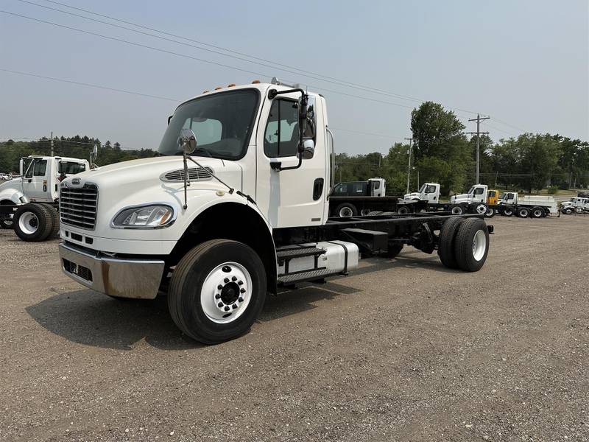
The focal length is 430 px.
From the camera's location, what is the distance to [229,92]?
509 cm

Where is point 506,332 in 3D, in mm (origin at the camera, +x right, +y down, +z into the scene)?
(2391, 1260, 4812)

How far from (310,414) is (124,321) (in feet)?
9.17

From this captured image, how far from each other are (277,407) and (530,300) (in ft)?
15.7

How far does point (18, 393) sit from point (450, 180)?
76.5 m

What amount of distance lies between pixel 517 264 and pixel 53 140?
4108 cm

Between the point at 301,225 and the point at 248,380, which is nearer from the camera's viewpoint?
the point at 248,380

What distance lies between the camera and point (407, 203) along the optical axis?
18156 millimetres

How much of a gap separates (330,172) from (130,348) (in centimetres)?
316

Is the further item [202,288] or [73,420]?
[202,288]

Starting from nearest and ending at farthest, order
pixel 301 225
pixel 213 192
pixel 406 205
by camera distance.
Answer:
pixel 213 192, pixel 301 225, pixel 406 205

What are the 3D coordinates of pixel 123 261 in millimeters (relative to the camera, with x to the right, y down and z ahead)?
(-1518, 356, 3777)

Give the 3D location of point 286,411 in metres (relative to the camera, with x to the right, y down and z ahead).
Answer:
(-0.06, 1.36, 3.04)

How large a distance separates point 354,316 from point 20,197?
45.8ft

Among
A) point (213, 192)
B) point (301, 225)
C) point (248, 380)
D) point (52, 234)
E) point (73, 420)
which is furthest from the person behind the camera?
point (52, 234)

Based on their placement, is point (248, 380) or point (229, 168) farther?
point (229, 168)

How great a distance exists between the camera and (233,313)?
4.30 meters

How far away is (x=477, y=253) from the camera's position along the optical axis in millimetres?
8727

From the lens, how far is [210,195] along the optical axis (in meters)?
4.12

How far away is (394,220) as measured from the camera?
7.72 metres

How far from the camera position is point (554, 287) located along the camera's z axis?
7105mm

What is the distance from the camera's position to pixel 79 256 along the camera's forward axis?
4078 millimetres

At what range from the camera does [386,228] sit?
7.66 metres
